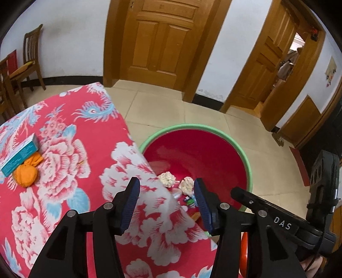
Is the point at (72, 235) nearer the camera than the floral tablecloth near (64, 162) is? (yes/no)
Yes

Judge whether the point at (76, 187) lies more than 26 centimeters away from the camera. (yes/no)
No

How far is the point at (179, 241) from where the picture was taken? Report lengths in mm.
That's 134 millimeters.

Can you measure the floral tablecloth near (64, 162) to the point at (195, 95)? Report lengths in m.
They're about 1.345 meters apart.

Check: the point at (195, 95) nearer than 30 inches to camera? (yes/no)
No

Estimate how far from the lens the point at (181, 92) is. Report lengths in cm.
The point at (181, 92) sits about 146.8 centimeters away.

